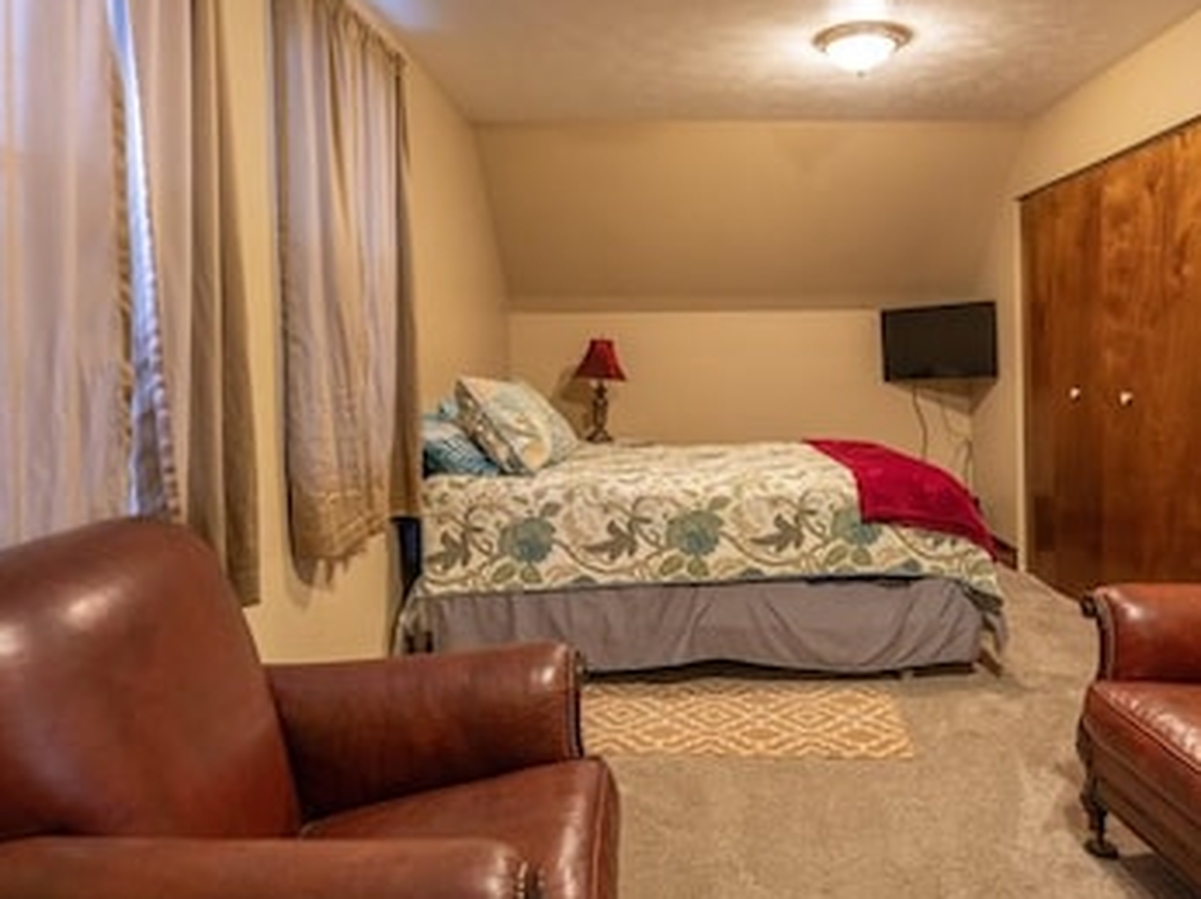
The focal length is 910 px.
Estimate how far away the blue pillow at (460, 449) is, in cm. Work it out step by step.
Endpoints: (423, 470), (500, 471)
Real size ≈ 28.7 cm
Size in pixels = √((500 − 423)² + (471 − 470)²) = 77 px
Distance = focal length × real size / size in pixels = 910 × 28.7 / 77 = 339.2 cm
